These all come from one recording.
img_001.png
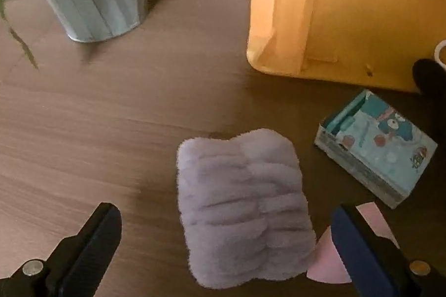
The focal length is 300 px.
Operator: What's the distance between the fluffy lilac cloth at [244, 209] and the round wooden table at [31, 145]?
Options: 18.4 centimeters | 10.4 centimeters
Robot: 18.4 centimeters
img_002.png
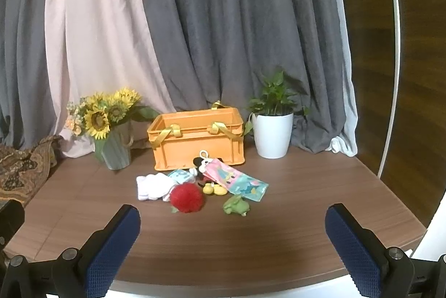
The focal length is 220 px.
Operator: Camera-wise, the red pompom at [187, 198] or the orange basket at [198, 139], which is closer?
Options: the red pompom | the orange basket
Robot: the red pompom
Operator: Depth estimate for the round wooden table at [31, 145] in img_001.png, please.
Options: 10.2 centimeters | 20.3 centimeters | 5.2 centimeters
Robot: 20.3 centimeters
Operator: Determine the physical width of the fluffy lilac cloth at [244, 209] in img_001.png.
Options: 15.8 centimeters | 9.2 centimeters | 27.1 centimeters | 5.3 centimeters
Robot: 5.3 centimeters
